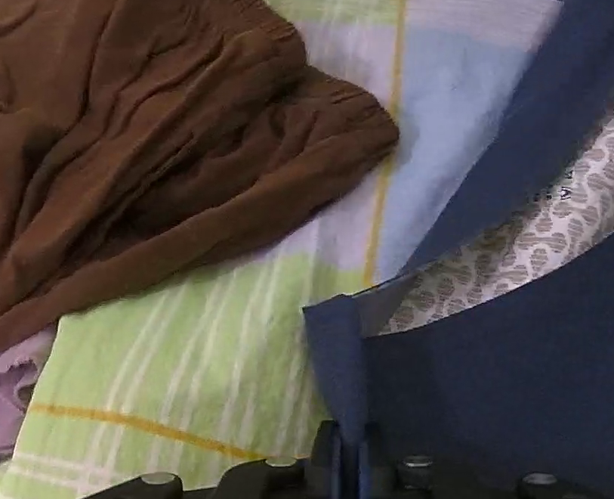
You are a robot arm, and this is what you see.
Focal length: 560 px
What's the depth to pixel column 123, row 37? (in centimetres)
20.6cm

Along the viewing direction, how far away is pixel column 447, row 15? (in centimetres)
25.9cm

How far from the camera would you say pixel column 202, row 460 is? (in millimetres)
146mm

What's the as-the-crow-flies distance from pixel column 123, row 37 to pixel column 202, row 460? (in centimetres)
16.0cm

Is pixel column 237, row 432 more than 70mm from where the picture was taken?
yes

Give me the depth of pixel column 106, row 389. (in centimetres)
15.7cm

